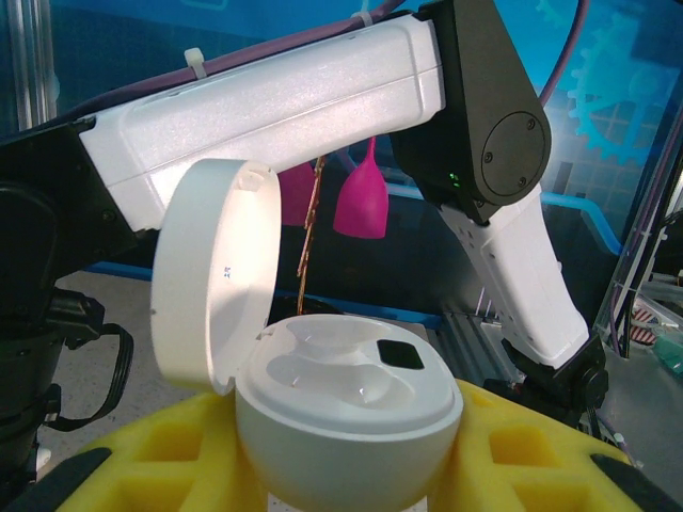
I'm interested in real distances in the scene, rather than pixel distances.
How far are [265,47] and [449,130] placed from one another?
4.47 inches

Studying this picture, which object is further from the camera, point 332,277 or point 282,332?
point 332,277

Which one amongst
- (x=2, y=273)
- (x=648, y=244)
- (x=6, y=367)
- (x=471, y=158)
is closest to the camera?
(x=2, y=273)

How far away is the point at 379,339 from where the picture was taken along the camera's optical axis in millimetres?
89

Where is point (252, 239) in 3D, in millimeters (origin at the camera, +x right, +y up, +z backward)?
(-20, 4, -92)

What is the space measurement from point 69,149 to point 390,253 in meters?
0.601

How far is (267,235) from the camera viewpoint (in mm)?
99

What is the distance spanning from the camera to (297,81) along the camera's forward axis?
0.666 ft

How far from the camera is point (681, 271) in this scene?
1.210 meters

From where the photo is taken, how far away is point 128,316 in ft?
1.918

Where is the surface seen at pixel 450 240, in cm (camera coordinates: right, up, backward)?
(19.0, 2.6, -72.3)

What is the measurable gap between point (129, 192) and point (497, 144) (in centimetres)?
19.8

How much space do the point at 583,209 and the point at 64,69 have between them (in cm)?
88.4

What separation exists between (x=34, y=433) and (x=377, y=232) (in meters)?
0.478

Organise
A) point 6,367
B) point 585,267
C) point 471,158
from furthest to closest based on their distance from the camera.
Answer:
point 585,267, point 471,158, point 6,367

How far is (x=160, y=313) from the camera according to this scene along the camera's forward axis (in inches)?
2.36

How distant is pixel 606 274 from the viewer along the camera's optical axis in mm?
732

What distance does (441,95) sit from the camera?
9.09 inches

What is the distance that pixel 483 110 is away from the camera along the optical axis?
0.756ft

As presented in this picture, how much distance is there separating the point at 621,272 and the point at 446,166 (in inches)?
24.35

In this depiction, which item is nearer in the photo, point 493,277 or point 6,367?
point 6,367

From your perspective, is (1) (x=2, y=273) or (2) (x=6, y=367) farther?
(2) (x=6, y=367)

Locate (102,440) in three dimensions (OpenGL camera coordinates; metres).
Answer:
(-0.037, -0.029, -0.064)
